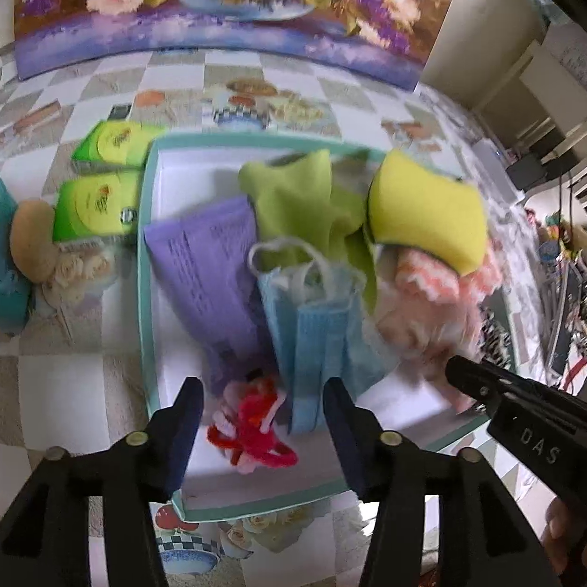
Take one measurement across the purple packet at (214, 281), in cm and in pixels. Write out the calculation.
Physical size ≈ 9.8 cm
Edge pixels: (193, 209), (244, 379)
Size in the image = √((244 - 193)² + (379 - 209)²) = 177 px
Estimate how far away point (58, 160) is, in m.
0.172
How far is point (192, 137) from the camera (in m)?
0.167
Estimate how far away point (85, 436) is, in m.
0.138
